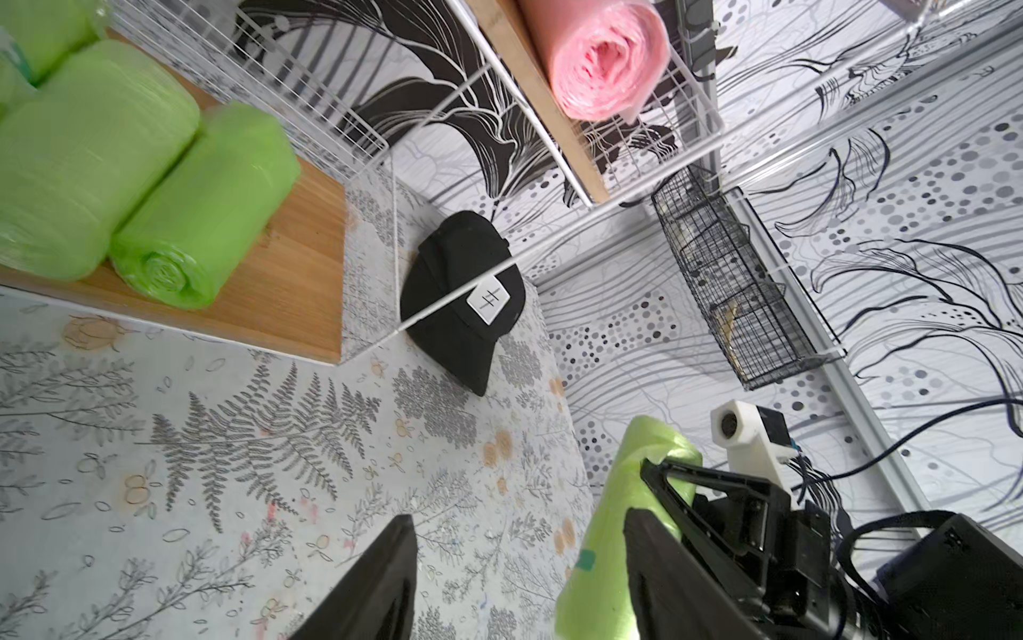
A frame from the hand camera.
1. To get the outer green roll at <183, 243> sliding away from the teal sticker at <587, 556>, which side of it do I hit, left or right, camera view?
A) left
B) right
B)
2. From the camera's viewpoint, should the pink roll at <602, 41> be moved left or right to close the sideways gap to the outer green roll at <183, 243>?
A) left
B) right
A)
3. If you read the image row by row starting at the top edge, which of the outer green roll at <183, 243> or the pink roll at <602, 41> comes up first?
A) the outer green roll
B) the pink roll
B)
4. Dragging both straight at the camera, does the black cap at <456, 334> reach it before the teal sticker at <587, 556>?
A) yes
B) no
B)
